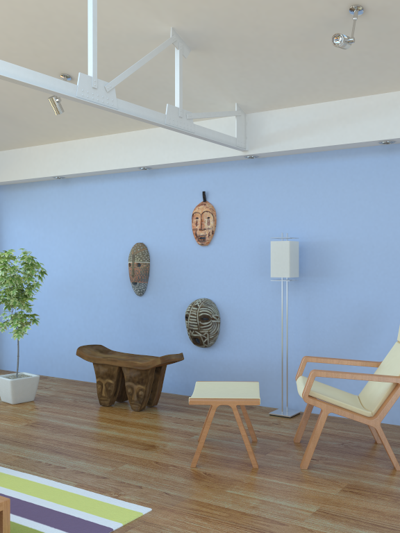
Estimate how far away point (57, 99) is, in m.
5.21
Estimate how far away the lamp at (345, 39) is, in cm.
385.5
